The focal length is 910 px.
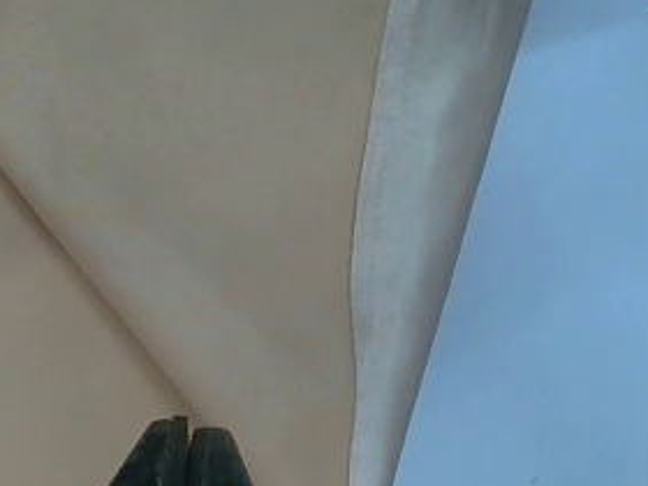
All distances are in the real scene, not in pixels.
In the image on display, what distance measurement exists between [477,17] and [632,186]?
3.91 inches

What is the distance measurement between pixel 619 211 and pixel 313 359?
13.4cm

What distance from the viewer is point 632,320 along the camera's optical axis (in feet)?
1.160

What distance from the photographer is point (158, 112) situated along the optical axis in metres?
0.226

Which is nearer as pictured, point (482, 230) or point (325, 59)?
point (325, 59)

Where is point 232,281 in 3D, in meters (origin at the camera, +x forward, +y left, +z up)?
(0.249, 0.025, -0.011)

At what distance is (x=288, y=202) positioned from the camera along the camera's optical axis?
0.253 m

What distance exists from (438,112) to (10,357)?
5.53 inches

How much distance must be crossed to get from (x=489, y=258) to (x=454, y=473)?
77 mm

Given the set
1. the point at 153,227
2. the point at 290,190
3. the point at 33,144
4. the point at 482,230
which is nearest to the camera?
the point at 33,144

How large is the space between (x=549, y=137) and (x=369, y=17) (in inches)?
3.34

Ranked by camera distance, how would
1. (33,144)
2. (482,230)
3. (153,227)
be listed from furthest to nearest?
1. (482,230)
2. (153,227)
3. (33,144)

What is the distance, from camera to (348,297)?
0.888 feet

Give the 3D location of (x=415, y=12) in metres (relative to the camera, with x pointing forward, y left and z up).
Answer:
(0.263, -0.025, 0.063)

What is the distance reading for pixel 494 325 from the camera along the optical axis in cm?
31.2

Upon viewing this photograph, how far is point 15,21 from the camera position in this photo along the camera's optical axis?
0.662ft

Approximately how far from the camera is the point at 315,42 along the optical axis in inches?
9.74

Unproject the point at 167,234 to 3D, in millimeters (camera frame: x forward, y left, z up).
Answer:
(235, 41, 2)

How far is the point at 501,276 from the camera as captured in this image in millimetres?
309

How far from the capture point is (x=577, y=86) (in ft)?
1.015

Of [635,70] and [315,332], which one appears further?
[635,70]

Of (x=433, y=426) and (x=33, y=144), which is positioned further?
(x=433, y=426)

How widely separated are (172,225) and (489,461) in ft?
0.518
